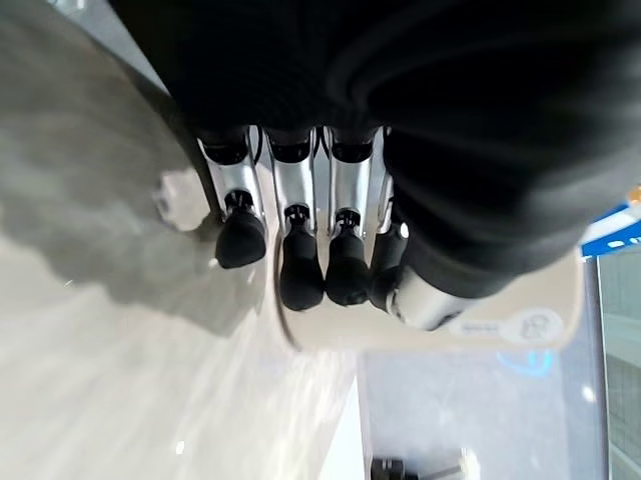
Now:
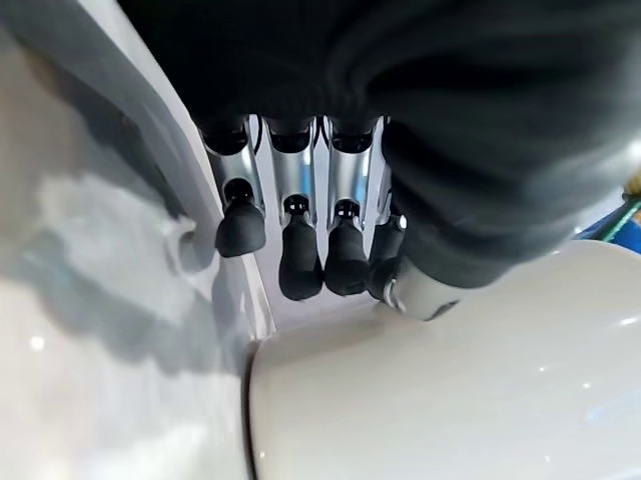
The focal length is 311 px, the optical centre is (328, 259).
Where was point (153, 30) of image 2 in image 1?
on the gripper
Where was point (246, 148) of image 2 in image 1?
on the gripper
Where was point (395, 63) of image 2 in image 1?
on the gripper
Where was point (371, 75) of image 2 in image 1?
on the gripper
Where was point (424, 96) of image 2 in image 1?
on the gripper
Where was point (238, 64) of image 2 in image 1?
on the gripper
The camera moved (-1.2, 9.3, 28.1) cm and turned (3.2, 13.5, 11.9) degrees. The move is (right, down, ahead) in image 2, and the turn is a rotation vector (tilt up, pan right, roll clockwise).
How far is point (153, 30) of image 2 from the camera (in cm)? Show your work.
In image 1: it moves with the camera, so can't triangulate
Estimated depth ≈ 6.2 cm
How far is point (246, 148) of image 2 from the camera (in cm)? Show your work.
In image 1: it moves with the camera, so can't triangulate
Estimated depth ≈ 11.6 cm
